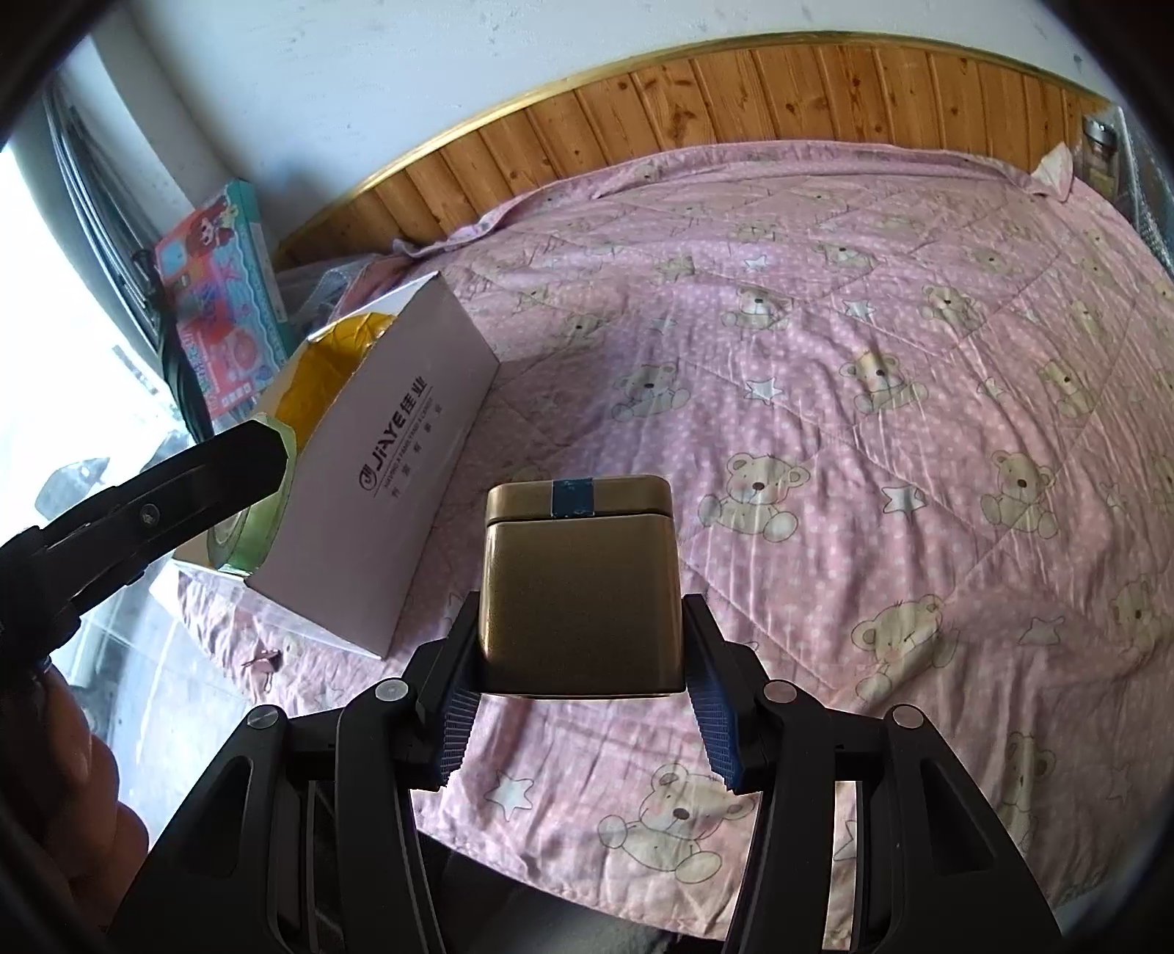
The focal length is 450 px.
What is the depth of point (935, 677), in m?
0.149
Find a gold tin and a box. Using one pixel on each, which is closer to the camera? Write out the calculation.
Gold tin: pixel (580, 586), depth ≈ 9.8 cm
Box: pixel (397, 483), depth ≈ 31.1 cm
Compare the depths: 9.8 < 31.1
Closer to the camera: gold tin
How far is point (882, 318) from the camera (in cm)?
28.6
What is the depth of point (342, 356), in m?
0.466
